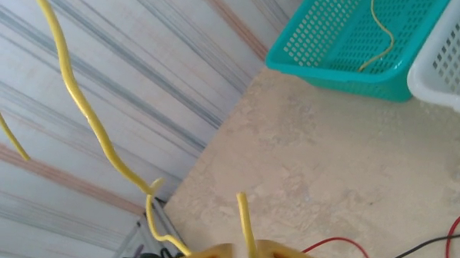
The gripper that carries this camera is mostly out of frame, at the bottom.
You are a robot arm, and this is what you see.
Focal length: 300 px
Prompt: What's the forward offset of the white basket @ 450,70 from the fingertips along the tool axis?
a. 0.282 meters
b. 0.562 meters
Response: a. 0.282 meters

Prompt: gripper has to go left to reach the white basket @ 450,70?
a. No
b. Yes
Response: a. No

